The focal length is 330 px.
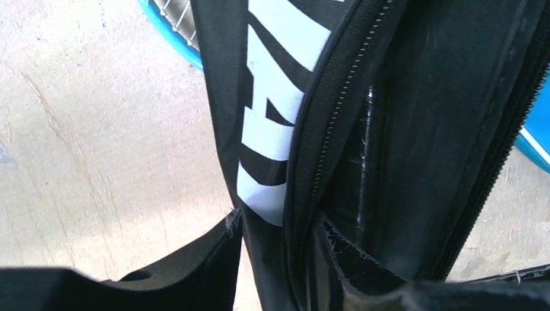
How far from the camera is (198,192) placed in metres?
0.211

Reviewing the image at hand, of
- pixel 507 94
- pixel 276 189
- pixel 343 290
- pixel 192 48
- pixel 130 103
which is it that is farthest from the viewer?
pixel 130 103

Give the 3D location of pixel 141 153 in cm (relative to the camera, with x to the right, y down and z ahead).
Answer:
(-8.3, -0.1, 20.9)

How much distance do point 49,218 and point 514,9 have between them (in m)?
0.284

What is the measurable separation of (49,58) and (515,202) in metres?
0.283

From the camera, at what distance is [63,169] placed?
0.732 feet

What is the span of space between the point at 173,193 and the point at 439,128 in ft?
0.545

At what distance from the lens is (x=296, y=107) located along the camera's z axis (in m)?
0.106

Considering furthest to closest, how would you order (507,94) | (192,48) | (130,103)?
(130,103) → (192,48) → (507,94)

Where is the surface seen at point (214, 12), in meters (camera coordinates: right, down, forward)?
(-0.024, -0.056, 0.130)

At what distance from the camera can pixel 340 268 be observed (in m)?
0.082

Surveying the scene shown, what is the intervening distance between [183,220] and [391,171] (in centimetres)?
15.0

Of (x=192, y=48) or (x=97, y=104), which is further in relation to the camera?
(x=97, y=104)

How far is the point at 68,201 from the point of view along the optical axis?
0.232 m

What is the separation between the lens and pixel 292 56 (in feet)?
0.334

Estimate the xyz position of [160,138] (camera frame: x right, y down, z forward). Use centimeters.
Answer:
(-6.9, -1.0, 20.3)

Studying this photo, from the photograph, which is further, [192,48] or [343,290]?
[192,48]

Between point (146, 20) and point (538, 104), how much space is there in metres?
0.203

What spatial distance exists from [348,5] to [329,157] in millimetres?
46

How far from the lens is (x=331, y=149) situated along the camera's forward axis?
0.108 meters

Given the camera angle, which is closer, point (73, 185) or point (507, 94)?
point (507, 94)

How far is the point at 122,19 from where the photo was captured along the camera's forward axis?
0.183m

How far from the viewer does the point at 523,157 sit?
16.9 centimetres
